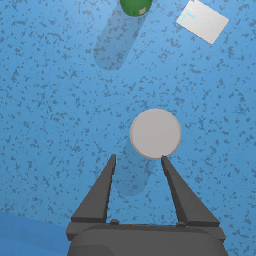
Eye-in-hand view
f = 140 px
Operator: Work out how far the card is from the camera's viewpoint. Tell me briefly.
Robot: The camera is separated from the card by 28.2 centimeters.
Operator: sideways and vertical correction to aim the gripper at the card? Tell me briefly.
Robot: To aim the arm at the card, jog it 13.2 centimeters right and 15.2 centimeters up.
